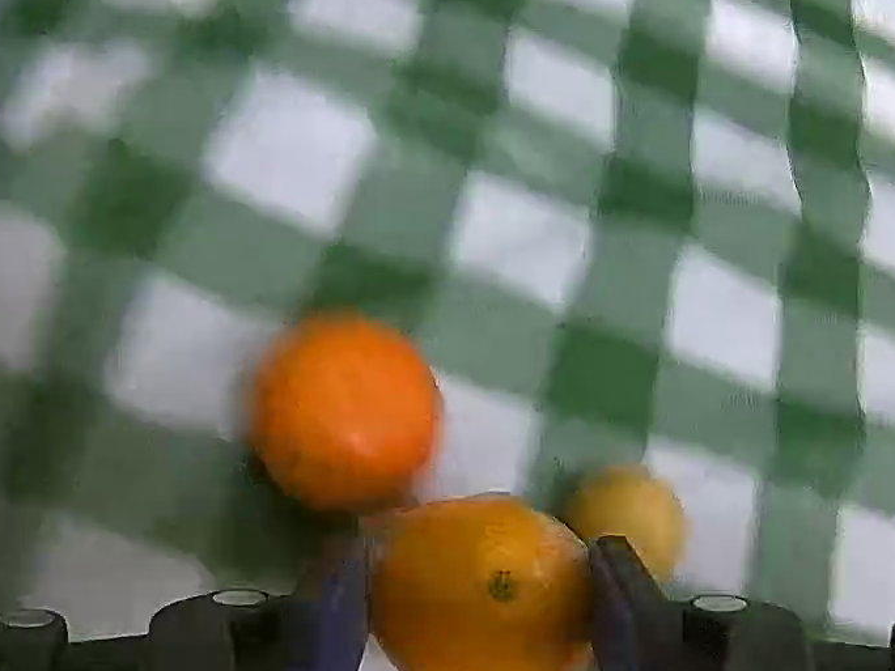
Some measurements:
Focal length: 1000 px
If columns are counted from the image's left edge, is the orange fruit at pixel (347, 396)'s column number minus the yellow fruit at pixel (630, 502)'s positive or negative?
negative
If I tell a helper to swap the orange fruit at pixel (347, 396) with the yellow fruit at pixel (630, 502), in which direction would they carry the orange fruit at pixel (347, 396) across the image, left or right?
right
